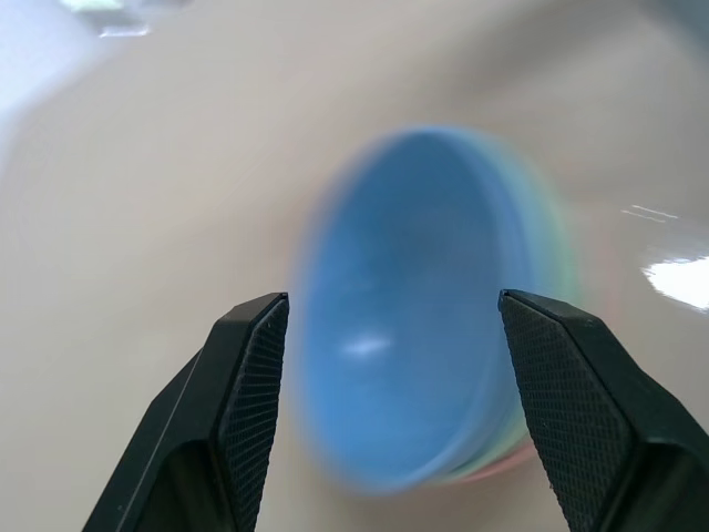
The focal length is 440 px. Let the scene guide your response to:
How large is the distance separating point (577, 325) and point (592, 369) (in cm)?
1.1

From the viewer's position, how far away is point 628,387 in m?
0.064

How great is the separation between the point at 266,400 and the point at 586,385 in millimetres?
54

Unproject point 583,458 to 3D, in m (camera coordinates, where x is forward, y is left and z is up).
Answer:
(0.068, -0.036, -0.030)

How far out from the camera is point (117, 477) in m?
0.057

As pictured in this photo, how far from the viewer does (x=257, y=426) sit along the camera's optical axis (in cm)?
7.5

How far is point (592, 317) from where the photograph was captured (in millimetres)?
78

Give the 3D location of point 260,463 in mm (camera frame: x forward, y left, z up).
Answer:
(76, 16, -34)

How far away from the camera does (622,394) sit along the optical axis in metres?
0.063

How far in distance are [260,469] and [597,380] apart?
0.057 m

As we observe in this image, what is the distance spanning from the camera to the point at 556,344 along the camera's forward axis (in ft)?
0.251

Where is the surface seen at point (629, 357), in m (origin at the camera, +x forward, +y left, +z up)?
(0.069, -0.044, -0.014)

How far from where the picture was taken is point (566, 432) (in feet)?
0.240

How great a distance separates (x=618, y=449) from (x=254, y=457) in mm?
55

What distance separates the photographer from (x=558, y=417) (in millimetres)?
76

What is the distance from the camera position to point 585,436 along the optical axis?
0.067 m
